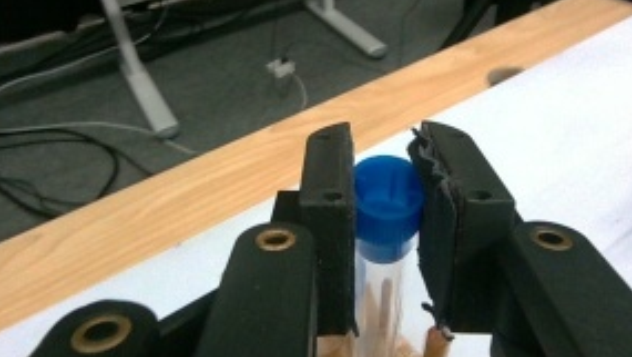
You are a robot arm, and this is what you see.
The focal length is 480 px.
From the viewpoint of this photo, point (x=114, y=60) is 173.3 cm away.
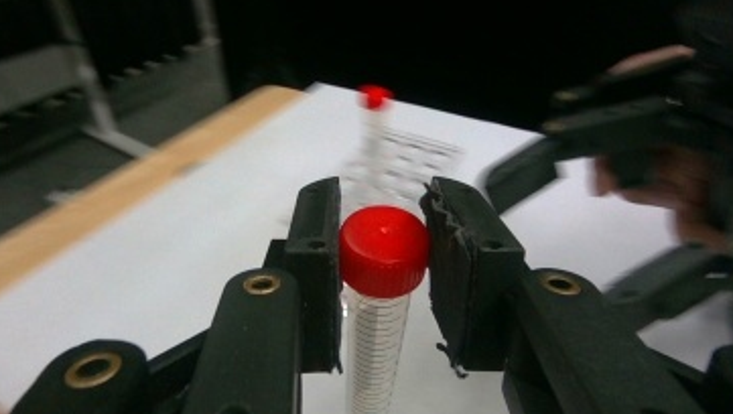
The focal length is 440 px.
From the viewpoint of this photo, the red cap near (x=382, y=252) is 9.0 cm away.
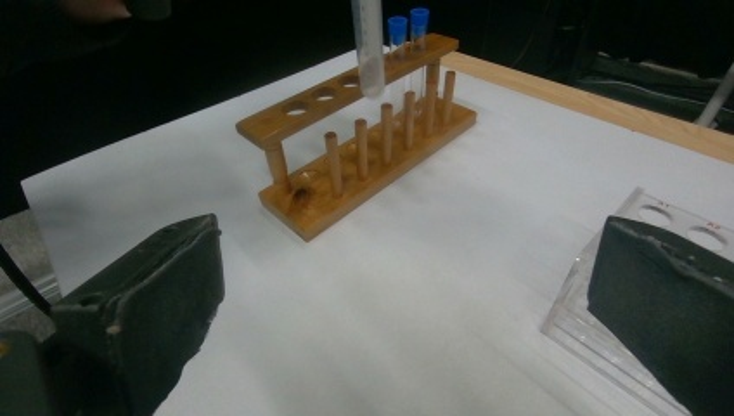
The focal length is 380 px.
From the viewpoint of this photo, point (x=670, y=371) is 6.7 cm away.
